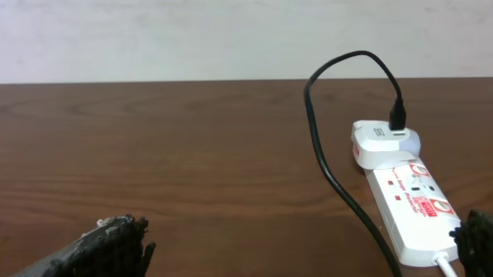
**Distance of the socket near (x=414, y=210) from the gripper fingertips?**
approx. 23.4 centimeters

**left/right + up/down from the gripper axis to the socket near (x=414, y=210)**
11.1 centimeters right, then 12.2 centimeters down

